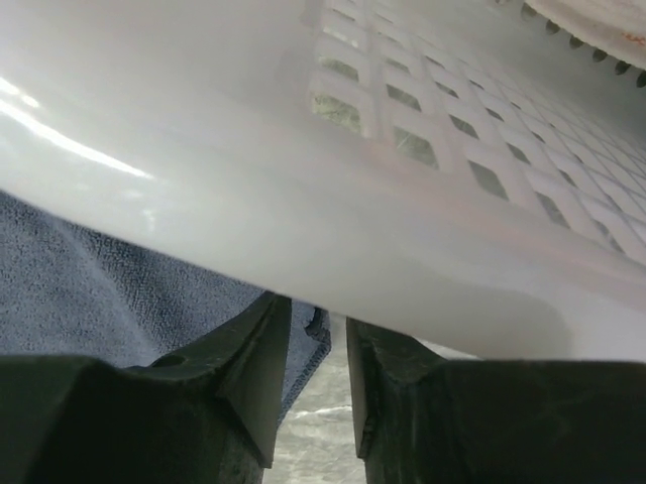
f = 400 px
Could you check which is nearer to the camera, point (235, 313) or point (361, 346)?
Answer:
Point (361, 346)
Could you check which is nearer to the camera, point (212, 309) or point (281, 469)?
Answer:
Point (212, 309)
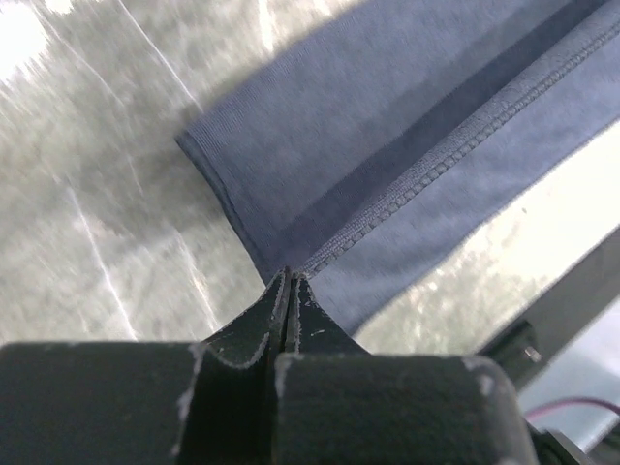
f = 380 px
Could you check which is nearer to the camera, point (40, 16) or point (290, 244)?
Answer:
Point (40, 16)
Could you check which is nearer to the camera, point (539, 60) or point (113, 219)?
Answer:
Point (113, 219)
